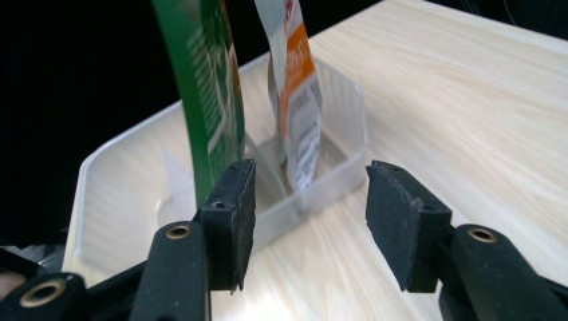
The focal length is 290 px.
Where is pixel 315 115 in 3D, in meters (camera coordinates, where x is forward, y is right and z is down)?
(0.250, 0.027, -0.038)

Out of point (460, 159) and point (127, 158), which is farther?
point (127, 158)

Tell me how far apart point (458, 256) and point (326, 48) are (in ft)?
1.46

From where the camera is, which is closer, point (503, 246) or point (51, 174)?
point (503, 246)

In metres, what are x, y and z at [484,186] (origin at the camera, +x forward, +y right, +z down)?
(0.237, 0.164, 0.022)

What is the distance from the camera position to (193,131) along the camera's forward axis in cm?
14.9

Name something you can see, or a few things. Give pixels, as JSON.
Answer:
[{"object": "clear plastic bin", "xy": [121, 161]}]

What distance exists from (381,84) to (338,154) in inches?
4.78

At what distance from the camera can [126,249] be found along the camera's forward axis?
0.26 m

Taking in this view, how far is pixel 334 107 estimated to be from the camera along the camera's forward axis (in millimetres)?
287

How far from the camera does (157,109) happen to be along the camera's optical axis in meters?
0.91

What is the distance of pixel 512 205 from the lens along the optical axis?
0.22 m

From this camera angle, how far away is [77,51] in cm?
73.1

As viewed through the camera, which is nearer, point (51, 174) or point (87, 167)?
point (87, 167)

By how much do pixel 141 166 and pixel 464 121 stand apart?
1.090ft

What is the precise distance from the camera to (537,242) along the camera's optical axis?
199mm

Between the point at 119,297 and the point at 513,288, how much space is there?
80 mm

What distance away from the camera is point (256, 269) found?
25.2 cm
